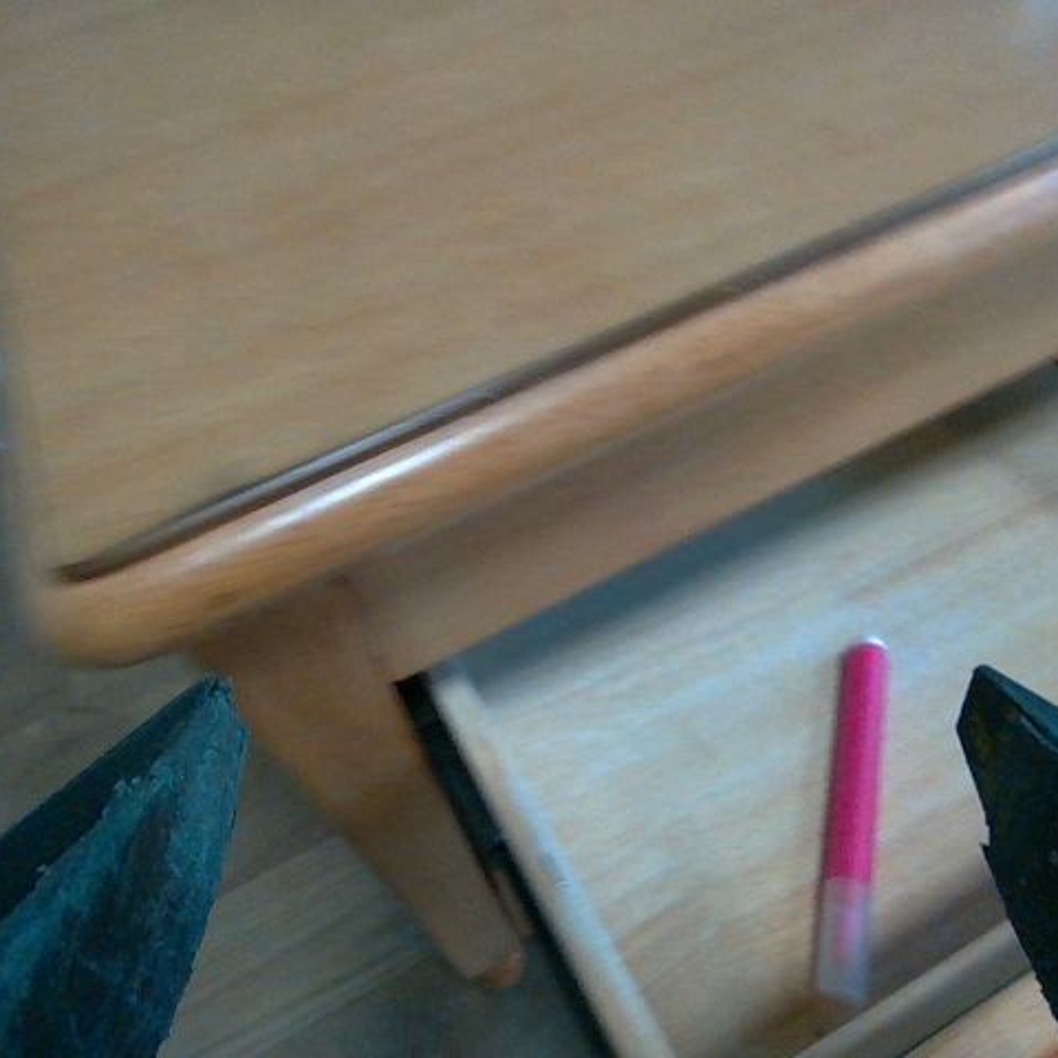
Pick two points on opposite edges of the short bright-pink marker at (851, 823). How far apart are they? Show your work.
Real span: about 12.6 cm
Edge pixels: (839, 998), (864, 640)
Apparent span = sqrt((864 - 839)^2 + (998 - 640)^2) = 359 px
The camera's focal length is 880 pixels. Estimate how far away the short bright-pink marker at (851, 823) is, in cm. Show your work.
Distance = focal length * real span / apparent span = 880 * 12.6 / 359 = 30.9 cm
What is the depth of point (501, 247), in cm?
19.8
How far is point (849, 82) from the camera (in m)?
0.220
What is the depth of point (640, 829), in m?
0.309
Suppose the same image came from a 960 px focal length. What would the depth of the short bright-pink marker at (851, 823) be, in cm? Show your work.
Distance = focal length * real span / apparent span = 960 * 12.6 / 359 = 33.7 cm
